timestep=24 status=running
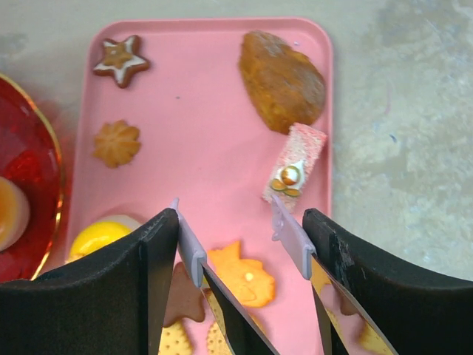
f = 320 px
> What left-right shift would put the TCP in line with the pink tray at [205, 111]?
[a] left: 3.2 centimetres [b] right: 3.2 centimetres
[a] left: 3.2 centimetres
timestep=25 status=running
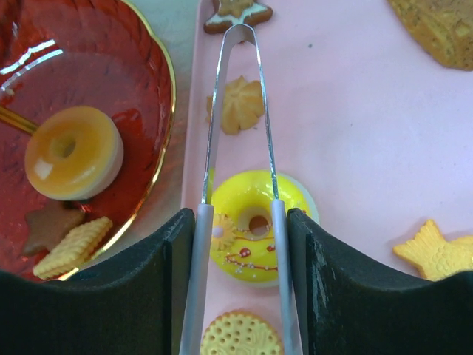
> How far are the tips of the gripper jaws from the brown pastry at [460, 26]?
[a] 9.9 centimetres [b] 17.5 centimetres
[b] 17.5 centimetres
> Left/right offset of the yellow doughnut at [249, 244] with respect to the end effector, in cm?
right: 0.5 centimetres
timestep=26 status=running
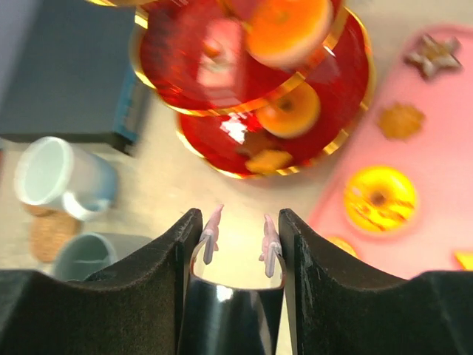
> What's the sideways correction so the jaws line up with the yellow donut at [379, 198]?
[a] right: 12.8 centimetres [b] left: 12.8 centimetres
[a] right: 12.8 centimetres
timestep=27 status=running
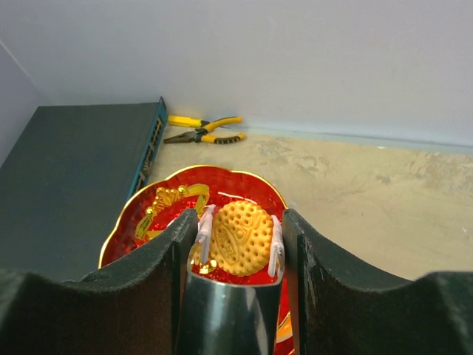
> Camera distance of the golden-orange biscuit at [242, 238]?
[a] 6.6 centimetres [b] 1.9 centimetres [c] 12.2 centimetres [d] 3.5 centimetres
[c] 12.2 centimetres
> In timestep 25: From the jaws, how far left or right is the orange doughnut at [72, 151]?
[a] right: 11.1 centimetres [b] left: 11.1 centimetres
[b] left: 11.1 centimetres
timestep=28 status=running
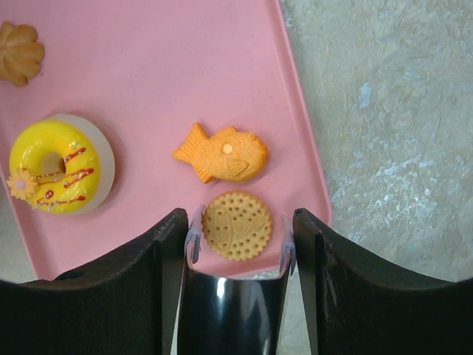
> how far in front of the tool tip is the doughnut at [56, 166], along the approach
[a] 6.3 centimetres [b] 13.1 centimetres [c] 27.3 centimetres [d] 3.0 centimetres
[a] 6.3 centimetres
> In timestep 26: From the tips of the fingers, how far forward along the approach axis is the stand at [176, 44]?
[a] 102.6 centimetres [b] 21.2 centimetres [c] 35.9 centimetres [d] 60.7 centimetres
[b] 21.2 centimetres
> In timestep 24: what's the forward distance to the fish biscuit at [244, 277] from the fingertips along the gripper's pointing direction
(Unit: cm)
1.8 centimetres
